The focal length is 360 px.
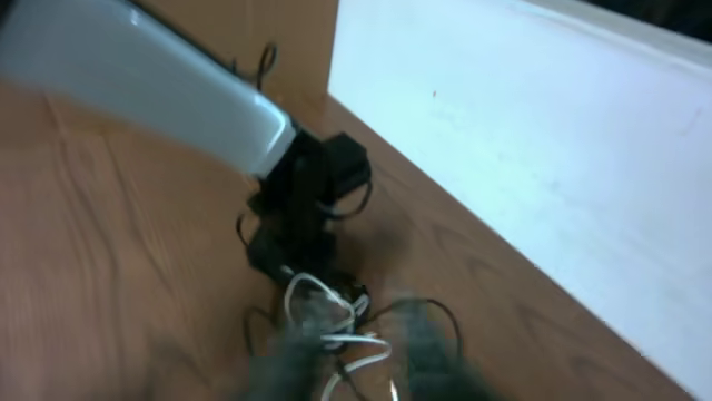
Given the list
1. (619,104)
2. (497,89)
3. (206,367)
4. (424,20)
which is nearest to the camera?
(206,367)

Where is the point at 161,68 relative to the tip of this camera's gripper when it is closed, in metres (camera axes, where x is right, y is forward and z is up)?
(-0.095, 0.084, 0.100)

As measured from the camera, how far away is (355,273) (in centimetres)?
56.3

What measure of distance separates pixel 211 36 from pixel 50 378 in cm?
64.1

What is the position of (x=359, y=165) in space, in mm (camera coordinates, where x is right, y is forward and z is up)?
(8, 394, 37)

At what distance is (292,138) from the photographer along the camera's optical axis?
0.919ft

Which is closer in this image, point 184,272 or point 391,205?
point 184,272

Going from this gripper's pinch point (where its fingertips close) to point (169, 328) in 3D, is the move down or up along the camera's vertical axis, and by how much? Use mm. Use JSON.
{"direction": "down", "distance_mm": 128}

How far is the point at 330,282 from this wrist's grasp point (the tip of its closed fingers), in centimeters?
45.2

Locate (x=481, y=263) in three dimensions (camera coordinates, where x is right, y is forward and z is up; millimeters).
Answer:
(222, 623, -111)

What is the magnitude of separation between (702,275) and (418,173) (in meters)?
0.477

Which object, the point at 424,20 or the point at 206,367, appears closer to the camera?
the point at 206,367

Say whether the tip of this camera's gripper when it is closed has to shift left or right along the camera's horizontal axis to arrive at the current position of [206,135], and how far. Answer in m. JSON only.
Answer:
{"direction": "left", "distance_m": 0.091}

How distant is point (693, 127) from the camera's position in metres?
0.423

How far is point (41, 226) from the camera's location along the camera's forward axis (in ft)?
1.755

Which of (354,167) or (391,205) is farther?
(391,205)

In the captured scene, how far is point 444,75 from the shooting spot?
683 mm

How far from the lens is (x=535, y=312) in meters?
0.562

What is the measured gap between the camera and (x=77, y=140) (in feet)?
2.266

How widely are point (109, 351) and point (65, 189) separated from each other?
324 mm

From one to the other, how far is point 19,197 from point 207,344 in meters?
0.411

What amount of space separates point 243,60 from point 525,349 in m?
0.781

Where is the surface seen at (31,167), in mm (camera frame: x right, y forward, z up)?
(-557, 620, 54)

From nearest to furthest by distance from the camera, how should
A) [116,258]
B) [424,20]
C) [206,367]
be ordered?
[206,367], [116,258], [424,20]

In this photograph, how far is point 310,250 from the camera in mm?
429

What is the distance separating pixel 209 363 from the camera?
0.430 metres

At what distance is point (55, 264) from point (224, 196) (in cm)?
25.3
